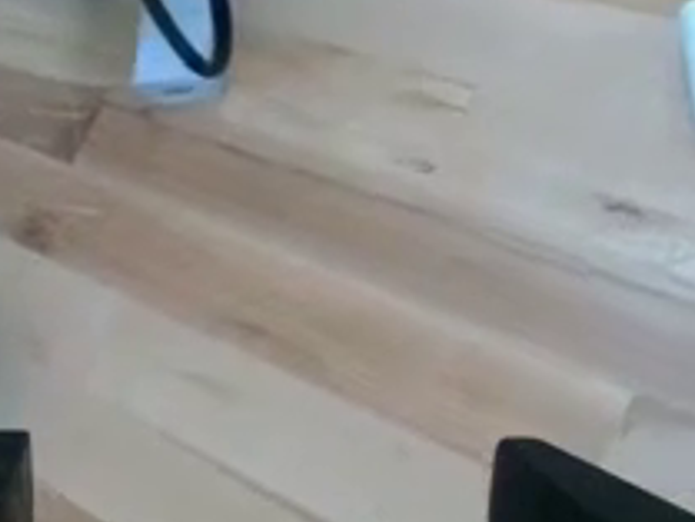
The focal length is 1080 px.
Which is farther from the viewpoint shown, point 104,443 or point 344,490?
point 104,443

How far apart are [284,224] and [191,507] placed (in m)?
0.120

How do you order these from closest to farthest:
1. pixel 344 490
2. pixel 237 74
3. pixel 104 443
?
pixel 344 490 < pixel 104 443 < pixel 237 74

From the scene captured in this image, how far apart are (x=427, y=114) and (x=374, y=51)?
0.039 m

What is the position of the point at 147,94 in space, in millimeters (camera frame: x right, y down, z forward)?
(-92, -76, 489)

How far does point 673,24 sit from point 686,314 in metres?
0.109

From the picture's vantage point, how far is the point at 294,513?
408 millimetres

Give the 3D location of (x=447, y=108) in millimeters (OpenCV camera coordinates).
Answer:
(37, -60, 439)

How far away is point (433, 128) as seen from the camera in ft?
1.437

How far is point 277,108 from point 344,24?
0.147 feet

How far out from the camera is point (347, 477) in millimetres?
406

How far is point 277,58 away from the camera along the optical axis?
1.547 feet

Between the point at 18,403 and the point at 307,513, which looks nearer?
the point at 307,513

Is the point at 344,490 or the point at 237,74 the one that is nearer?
the point at 344,490

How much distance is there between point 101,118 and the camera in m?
0.494

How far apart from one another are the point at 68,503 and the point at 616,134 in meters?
0.260

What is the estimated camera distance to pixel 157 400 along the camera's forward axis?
1.443 ft

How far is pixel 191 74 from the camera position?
1.499 ft

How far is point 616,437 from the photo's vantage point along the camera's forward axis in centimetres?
38.2

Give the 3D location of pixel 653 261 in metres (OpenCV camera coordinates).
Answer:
(0.103, 0.000, 0.397)

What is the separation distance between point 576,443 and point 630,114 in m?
0.122

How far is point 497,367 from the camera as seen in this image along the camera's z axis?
402mm

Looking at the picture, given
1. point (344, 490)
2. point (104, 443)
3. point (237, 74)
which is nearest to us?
point (344, 490)
